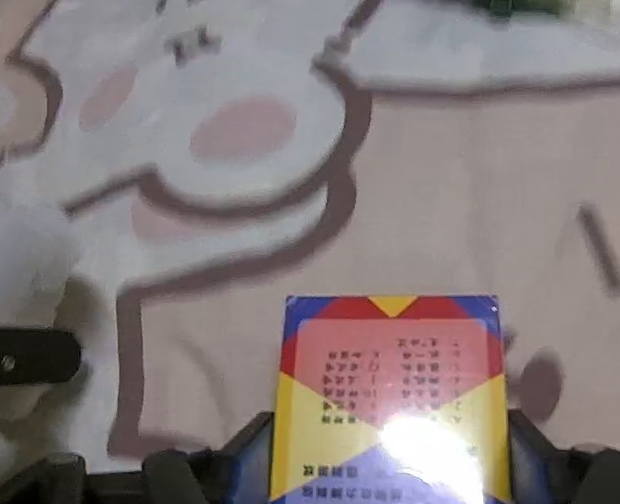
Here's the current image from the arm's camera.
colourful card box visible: Y
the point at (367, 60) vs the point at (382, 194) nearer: the point at (382, 194)
